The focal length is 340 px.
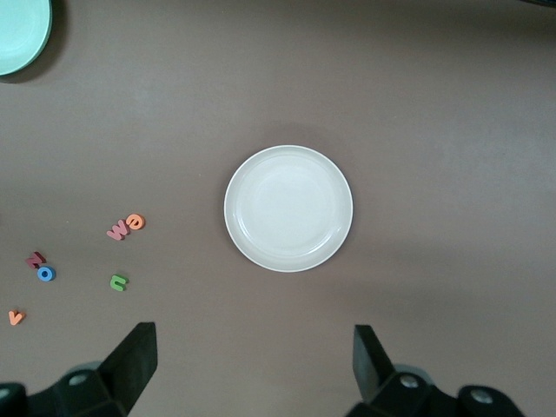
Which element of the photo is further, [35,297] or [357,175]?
[35,297]

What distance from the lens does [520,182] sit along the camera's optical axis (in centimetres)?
52.5

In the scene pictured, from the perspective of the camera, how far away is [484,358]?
0.567m

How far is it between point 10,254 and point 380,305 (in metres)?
0.634

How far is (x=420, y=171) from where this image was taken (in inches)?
20.78

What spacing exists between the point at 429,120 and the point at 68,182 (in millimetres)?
588

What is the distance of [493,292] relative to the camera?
55.1 cm

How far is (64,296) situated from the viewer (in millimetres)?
578

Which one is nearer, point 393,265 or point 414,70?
point 414,70

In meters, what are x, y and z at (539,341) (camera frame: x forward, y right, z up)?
(0.560, 0.437, -0.222)

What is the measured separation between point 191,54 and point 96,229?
32.4 cm

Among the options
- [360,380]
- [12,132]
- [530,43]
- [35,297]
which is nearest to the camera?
[360,380]

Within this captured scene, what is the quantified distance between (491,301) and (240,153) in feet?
1.576

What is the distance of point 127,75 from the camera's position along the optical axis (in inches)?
20.52

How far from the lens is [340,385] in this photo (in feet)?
1.913

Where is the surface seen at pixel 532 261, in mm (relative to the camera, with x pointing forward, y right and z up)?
(542, 410, -85)

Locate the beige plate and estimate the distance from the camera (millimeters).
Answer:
[288, 208], 539 millimeters

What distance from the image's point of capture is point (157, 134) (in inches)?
20.97
